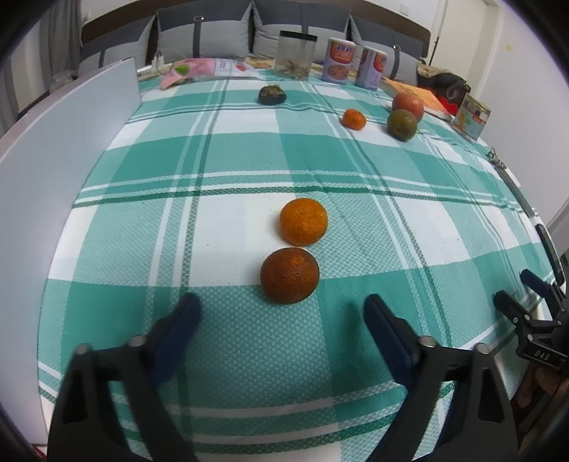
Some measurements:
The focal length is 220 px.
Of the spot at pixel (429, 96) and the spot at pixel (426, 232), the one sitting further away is the spot at pixel (429, 96).
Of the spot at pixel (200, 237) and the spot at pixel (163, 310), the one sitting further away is the spot at pixel (200, 237).
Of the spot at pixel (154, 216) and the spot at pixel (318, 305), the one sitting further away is the spot at pixel (154, 216).
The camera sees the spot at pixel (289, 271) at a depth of 0.104 metres.
